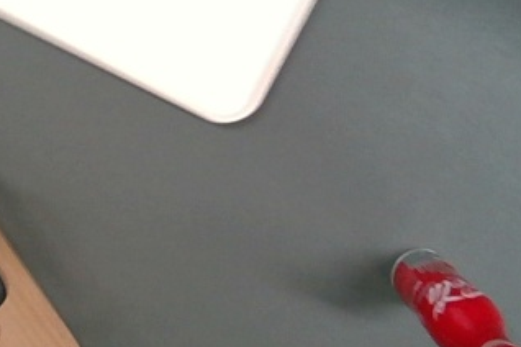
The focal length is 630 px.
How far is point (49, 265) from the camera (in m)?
0.61
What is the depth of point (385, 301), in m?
0.60
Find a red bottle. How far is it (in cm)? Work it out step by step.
Position in the image: (461, 316)
Endpoints: (441, 345), (488, 297)
Span in pixels = sqrt((488 - 441)^2 + (345 - 297)^2) = 67 px
True span ≈ 5.3 cm
Distance = focal length * true span / span in pixels = 630 * 5.3 / 67 = 49.8 cm
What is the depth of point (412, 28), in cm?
55.5
